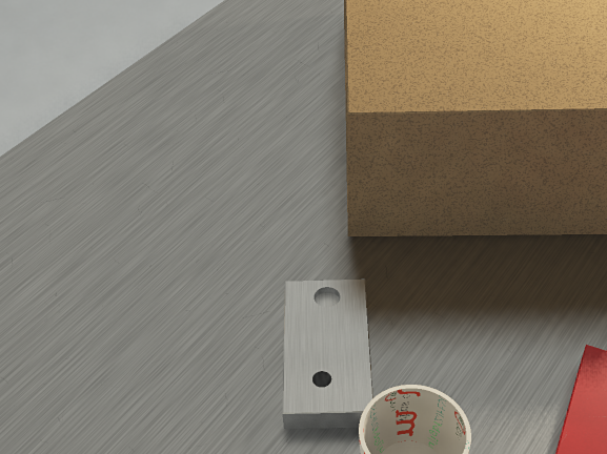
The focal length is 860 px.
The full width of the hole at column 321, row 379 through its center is 1 centimeter.
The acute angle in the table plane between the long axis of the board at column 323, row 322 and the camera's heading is 2 deg.
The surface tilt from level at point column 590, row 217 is 90 deg.
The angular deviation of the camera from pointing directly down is 45 deg.
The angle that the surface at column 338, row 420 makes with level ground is 90 deg.
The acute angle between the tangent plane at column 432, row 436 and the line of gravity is 18 deg.
